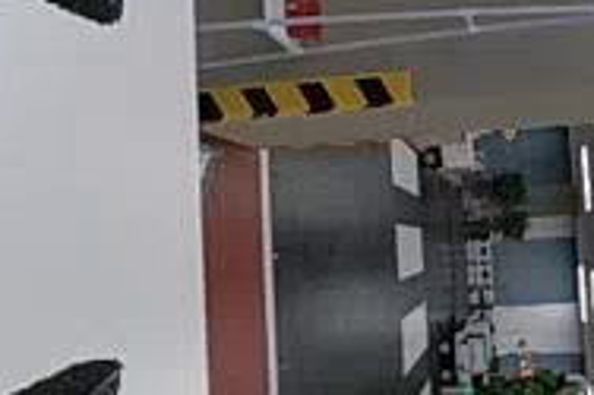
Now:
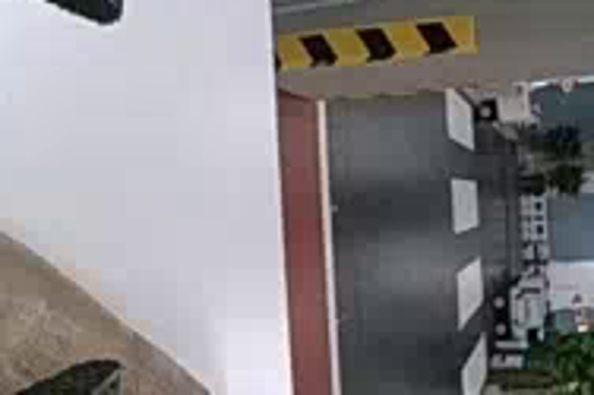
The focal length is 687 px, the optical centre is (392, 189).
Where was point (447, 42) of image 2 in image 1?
[384, 97]
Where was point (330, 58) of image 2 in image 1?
[271, 110]
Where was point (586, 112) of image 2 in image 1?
[529, 158]
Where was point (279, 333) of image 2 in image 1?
[196, 391]
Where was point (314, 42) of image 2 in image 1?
[255, 94]
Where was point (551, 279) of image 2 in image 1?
[496, 324]
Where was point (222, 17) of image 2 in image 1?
[145, 100]
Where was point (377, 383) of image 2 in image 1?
out of view
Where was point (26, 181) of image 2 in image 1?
out of view
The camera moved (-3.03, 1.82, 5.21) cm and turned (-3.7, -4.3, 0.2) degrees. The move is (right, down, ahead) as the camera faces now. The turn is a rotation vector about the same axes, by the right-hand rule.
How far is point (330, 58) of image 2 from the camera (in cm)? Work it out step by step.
Match in image 1: (271, 110)
Lens distortion: small
Without the rotation = (271, 110) rotated by (3.7, 4.3, -0.2) degrees = (322, 66)
Shift in x = 322 - 330 = -8 px, too small to triangulate
Depth ≈ 215.2 cm
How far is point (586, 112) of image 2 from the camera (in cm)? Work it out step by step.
Match in image 1: (529, 158)
Lens distortion: small
Without the rotation = (529, 158) rotated by (3.7, 4.3, -0.2) degrees = (584, 112)
Shift in x = 584 - 586 = -2 px, too small to triangulate
Depth ≈ 929.6 cm
